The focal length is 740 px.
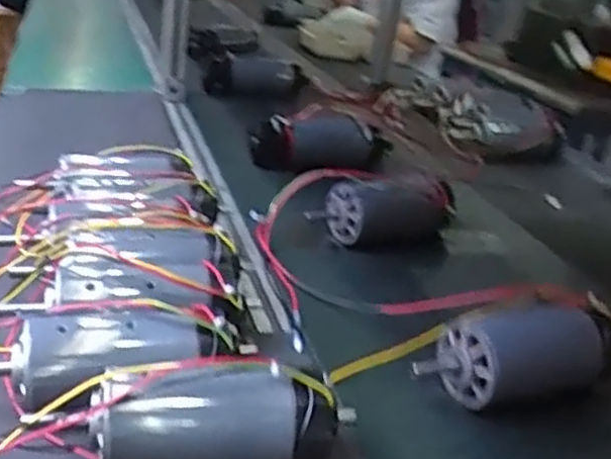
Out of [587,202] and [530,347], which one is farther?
[587,202]

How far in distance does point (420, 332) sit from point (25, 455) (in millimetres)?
394

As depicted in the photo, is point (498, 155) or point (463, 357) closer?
point (463, 357)

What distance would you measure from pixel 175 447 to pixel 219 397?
0.05m

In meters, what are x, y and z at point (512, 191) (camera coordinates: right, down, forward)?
(0.345, -0.063, 1.250)

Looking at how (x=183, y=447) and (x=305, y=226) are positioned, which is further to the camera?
(x=305, y=226)

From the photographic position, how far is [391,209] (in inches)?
40.10

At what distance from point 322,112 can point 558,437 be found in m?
0.71

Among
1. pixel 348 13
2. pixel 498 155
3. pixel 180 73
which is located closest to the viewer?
pixel 498 155

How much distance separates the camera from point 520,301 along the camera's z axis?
2.405 feet

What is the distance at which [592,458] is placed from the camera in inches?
24.61

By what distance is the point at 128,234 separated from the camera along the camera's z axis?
738 millimetres

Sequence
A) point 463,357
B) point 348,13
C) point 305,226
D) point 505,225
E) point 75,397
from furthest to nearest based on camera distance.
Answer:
point 348,13 → point 505,225 → point 305,226 → point 463,357 → point 75,397

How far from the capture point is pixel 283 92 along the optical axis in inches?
68.34

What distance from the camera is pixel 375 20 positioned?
102.74 inches

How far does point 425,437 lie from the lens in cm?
61.5

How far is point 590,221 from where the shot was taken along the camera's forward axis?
120.1 centimetres

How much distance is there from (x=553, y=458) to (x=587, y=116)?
1154 millimetres

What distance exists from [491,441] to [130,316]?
32.3 cm

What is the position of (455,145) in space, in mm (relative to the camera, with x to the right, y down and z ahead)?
(296, -166, 1470)

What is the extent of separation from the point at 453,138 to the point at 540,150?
0.19 meters

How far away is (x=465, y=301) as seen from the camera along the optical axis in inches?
28.97

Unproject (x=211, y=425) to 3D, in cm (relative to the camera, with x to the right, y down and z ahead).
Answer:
(-6.7, 13.9, 52.1)
